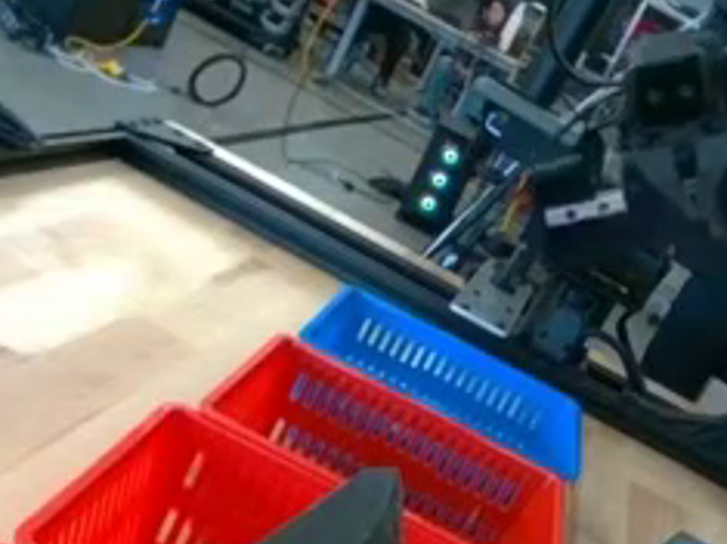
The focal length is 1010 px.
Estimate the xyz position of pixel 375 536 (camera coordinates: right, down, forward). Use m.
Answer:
(0.001, 0.024, 0.089)

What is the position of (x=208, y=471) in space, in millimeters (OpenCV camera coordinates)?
(-56, 74, 374)

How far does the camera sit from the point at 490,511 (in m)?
0.43

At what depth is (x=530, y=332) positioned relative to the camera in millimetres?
725

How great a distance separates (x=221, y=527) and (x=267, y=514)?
0.02m

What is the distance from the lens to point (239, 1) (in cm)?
410.6

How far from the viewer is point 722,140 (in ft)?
1.74

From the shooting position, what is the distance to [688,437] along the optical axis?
0.69m

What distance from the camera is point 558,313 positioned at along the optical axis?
2.349ft

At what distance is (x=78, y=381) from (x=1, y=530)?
9.8 centimetres

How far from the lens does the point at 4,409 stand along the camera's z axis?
390mm

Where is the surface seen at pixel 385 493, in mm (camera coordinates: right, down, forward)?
(2, 22, 98)

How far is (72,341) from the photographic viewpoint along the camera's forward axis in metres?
0.45

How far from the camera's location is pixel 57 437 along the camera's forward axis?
38.9 cm
